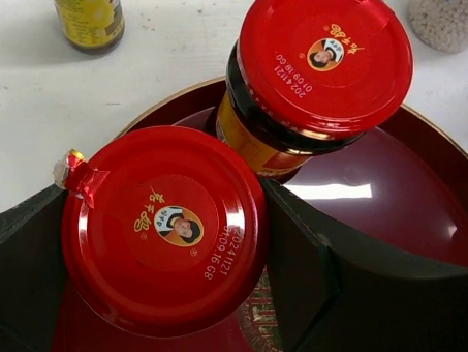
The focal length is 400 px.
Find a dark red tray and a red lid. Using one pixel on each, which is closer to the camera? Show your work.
Dark red tray: pixel (402, 184), depth ≈ 27.8 cm
Red lid: pixel (326, 59), depth ≈ 14.8 cm
Compare the depths: 14.8 < 27.8
Answer: red lid
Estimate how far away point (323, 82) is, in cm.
14.5
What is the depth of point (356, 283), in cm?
4.1
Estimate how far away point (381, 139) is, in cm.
28.6
